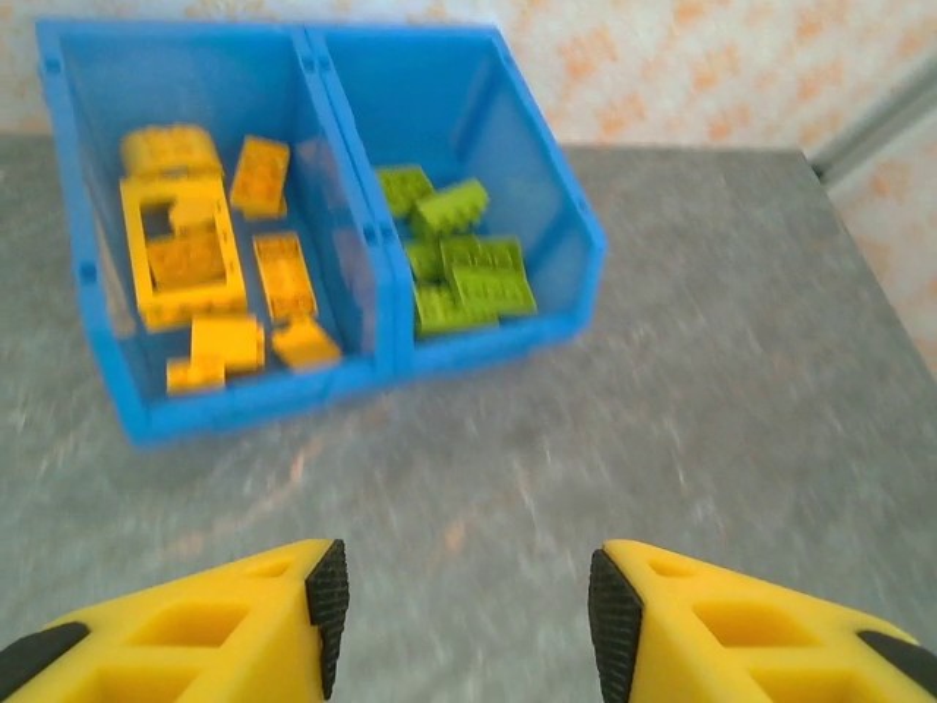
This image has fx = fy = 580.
Question: How far would my fingertips travel in a straight line to get to the blue bin seen at x=249, y=407? Tell me briefly.
Answer: Estimated at 26.2 centimetres.

